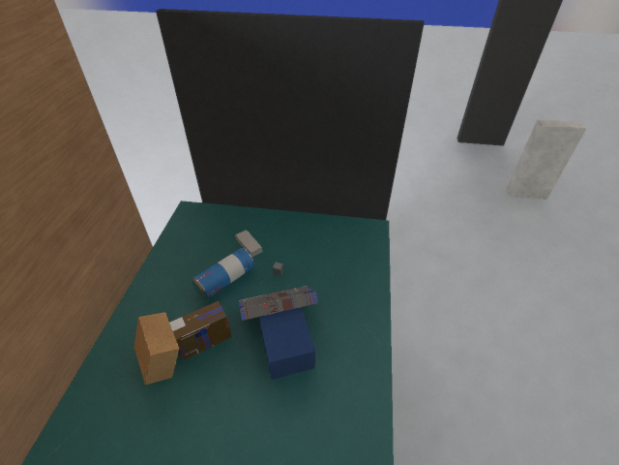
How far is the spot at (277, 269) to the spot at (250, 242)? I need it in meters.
0.114

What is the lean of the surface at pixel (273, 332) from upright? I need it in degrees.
90

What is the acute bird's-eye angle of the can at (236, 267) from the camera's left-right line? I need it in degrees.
45

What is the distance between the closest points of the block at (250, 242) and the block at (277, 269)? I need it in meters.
0.066

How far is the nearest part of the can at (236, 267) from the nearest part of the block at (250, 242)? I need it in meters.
0.017

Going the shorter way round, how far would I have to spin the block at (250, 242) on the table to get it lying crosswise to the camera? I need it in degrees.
54

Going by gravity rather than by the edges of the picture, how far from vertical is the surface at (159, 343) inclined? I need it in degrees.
68

